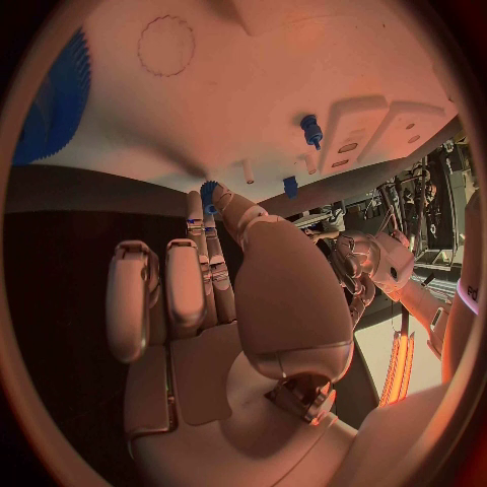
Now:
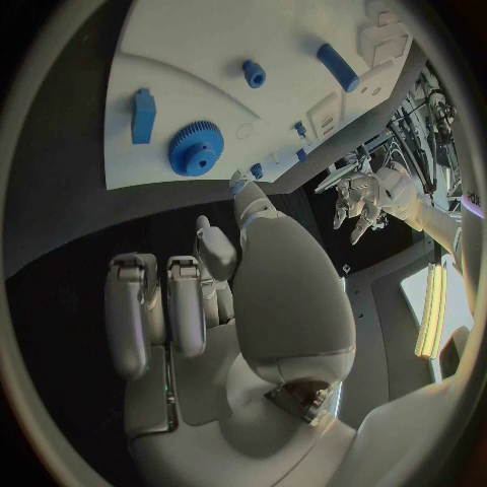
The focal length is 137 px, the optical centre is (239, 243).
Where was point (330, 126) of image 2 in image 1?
[346, 157]
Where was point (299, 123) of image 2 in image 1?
[314, 118]
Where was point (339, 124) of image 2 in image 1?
[354, 161]
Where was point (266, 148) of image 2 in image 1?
[235, 143]
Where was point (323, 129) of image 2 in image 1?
[336, 156]
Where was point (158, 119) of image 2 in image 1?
out of view
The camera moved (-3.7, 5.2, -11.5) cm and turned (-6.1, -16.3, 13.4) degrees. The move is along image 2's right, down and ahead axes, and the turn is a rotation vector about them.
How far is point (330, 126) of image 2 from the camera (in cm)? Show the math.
Same point in image 1: (346, 157)
Lens distortion: too large to triangulate
Depth ≈ 19.3 cm
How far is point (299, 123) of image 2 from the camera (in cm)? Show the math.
Same point in image 1: (314, 118)
Lens distortion: too large to triangulate
Depth ≈ 16.9 cm
